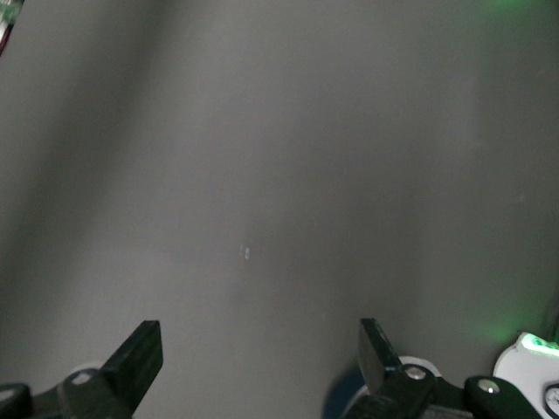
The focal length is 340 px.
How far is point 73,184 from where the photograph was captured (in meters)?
0.513

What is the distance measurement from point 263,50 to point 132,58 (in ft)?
0.755

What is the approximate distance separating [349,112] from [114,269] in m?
0.493

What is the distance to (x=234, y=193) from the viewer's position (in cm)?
56.9

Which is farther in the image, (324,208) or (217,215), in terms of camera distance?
(324,208)

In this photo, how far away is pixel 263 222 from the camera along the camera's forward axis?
0.573 metres

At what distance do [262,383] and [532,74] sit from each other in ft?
2.908

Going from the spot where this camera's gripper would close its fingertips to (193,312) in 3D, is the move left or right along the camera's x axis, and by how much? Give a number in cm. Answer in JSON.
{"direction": "left", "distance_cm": 12.7}

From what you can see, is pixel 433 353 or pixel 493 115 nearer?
pixel 433 353

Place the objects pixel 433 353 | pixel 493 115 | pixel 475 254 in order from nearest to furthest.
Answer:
pixel 433 353, pixel 475 254, pixel 493 115

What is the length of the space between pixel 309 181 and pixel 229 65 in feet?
0.834

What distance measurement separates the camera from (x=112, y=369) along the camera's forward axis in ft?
0.376

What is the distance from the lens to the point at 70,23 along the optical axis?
0.553 m

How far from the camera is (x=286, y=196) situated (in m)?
0.590

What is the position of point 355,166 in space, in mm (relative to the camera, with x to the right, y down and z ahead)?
(135, -88, 631)

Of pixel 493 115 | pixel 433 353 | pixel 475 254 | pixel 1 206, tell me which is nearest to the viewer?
pixel 1 206

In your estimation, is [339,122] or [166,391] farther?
[339,122]

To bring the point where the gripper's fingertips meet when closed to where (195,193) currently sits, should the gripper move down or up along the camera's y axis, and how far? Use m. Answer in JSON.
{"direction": "up", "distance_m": 0.095}

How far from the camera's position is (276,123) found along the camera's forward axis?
1.997ft

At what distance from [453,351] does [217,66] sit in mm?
669

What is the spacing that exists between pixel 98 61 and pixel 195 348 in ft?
1.604

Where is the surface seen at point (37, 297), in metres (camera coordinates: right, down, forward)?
(-0.347, 0.120, 0.477)

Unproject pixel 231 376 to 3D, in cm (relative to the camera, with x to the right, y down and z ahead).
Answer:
(-7.8, 25.2, 51.9)

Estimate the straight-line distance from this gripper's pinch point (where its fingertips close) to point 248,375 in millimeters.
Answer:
410

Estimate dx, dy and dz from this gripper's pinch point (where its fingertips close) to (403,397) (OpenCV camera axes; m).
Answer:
(0.044, -0.011, -0.070)

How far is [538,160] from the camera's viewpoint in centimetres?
73.8

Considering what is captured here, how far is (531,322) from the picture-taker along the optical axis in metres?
0.663
